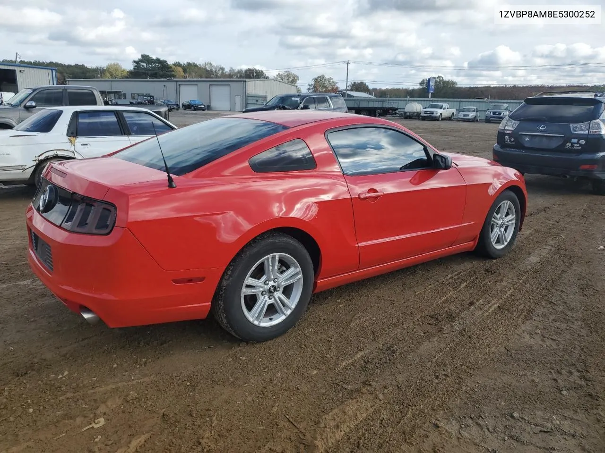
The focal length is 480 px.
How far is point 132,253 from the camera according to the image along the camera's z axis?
266 cm

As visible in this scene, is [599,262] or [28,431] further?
[599,262]

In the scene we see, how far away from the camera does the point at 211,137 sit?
365cm

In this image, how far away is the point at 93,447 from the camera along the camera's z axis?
89.4 inches

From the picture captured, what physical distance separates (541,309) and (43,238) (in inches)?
149

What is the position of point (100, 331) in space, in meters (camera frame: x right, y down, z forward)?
(-1.42, 0.74, 3.37)

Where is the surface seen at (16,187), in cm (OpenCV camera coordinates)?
(-512, -70, 859)

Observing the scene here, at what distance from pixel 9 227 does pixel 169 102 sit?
182 feet

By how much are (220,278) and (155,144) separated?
1508 mm

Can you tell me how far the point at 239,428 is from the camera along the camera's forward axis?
96.2 inches

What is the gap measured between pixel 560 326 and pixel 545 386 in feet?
3.13

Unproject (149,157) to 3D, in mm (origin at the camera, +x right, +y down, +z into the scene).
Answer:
(-1142, -515, 3572)

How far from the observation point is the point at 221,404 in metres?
2.63

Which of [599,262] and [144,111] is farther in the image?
[144,111]

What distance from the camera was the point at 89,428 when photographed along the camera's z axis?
94.3 inches

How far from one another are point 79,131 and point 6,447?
6.21 meters

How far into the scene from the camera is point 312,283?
346cm

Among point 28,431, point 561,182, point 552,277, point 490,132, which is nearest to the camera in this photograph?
point 28,431

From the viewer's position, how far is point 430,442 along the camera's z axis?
2402 millimetres

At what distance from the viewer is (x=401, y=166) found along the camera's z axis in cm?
407

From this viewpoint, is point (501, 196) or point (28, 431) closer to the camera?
point (28, 431)

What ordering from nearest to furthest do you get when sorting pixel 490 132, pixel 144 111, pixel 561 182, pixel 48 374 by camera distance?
pixel 48 374 → pixel 144 111 → pixel 561 182 → pixel 490 132

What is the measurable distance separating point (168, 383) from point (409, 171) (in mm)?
2542
